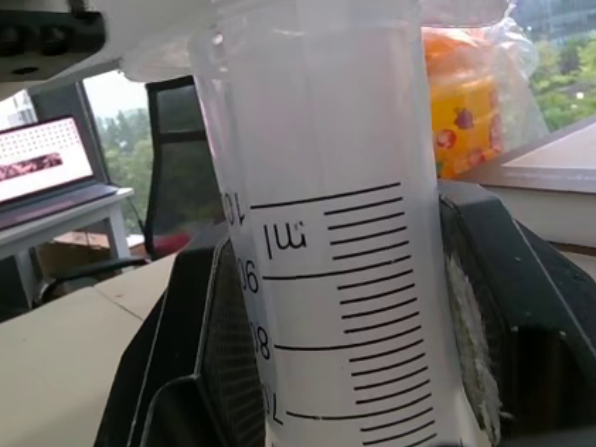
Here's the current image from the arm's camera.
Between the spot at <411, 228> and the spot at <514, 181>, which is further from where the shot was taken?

spot at <514, 181>

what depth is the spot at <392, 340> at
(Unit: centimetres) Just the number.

8.3

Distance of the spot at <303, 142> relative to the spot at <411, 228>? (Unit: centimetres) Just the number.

2.0

